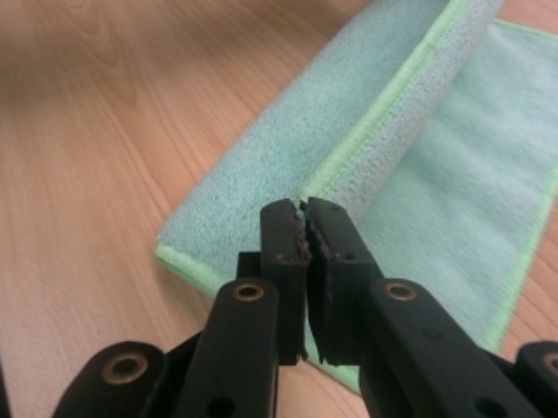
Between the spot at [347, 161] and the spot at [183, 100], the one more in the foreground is the spot at [347, 161].
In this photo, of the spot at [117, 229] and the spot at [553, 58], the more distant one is the spot at [553, 58].
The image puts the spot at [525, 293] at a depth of 16.3 centimeters.
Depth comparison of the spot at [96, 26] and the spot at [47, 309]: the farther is the spot at [96, 26].
